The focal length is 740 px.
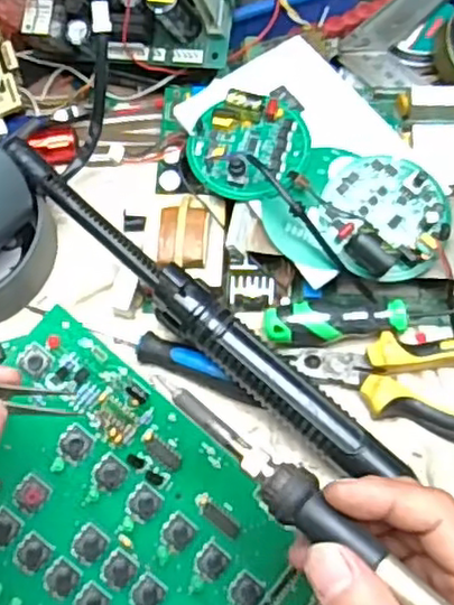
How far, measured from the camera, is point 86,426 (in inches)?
13.92

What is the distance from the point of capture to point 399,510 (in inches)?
11.85

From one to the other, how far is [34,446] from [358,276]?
0.20m

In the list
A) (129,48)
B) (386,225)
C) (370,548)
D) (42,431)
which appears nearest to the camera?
(370,548)

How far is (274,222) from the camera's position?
0.42 meters

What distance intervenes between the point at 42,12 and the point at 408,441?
0.33 m

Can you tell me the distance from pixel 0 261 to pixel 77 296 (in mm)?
51

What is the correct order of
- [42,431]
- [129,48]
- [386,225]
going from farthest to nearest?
1. [129,48]
2. [386,225]
3. [42,431]

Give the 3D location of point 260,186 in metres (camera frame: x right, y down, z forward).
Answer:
(0.019, -0.067, 0.423)

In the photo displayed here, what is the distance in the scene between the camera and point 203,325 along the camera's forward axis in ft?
1.31

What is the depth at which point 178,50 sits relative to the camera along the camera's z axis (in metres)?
0.47

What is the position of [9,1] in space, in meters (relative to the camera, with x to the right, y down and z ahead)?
(-0.137, -0.189, 0.449)

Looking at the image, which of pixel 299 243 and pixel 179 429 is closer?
pixel 179 429

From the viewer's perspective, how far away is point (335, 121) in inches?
17.60

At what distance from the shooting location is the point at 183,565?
0.36 meters

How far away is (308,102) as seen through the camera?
1.472ft

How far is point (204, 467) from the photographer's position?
36.5 centimetres

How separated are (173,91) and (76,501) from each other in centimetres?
27.7

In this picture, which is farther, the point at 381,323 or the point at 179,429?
the point at 381,323

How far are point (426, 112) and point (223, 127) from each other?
0.13 meters

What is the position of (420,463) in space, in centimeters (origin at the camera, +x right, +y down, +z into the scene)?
(10.2, 8.4, 40.3)

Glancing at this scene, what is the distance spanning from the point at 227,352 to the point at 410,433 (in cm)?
10.8
